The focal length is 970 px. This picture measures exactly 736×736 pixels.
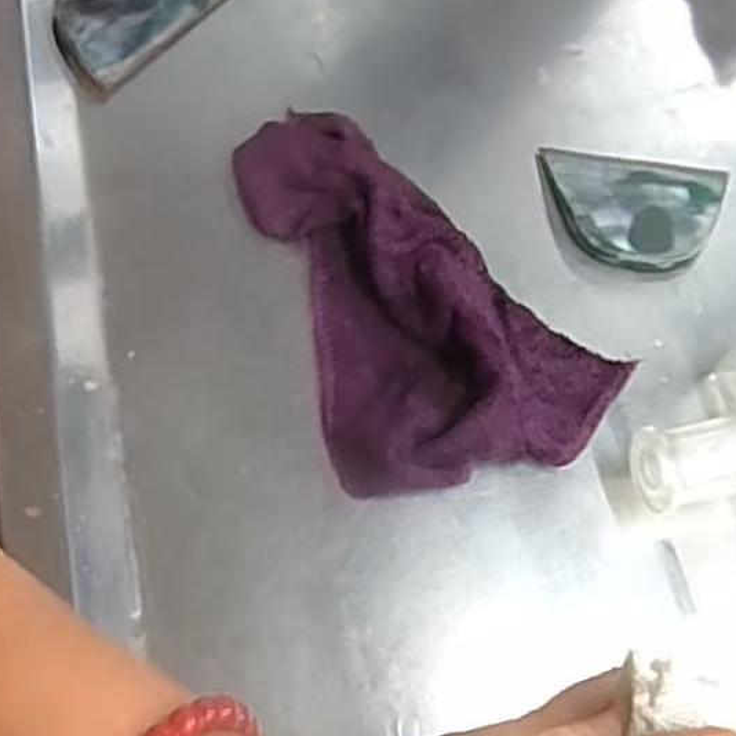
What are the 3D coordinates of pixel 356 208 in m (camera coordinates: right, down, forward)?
(-0.005, -0.065, 0.394)

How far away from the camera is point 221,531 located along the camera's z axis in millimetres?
345

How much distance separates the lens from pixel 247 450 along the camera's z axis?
36.0cm

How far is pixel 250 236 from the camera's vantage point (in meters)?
0.410

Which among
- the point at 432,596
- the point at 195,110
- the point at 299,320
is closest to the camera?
the point at 432,596

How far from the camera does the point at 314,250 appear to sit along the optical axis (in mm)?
404

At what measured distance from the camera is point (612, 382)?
0.387 m

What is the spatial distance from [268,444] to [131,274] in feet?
0.308

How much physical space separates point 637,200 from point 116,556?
266 mm

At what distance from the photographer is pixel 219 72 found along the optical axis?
446 mm

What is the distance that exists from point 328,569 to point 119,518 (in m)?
0.077

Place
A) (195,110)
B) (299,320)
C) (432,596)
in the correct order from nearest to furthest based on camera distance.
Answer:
(432,596), (299,320), (195,110)

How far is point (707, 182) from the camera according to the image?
440mm

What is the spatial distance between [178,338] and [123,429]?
4.4 cm

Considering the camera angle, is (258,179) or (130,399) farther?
(258,179)

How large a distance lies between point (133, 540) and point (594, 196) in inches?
9.59

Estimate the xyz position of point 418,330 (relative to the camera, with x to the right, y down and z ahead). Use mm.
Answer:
(20, -15, 381)

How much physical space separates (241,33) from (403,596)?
0.909 feet

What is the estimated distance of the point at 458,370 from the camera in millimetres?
366

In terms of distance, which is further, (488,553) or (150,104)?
(150,104)

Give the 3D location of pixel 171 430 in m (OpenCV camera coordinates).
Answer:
(-0.074, 0.024, 0.362)

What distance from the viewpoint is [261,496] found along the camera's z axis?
351 millimetres
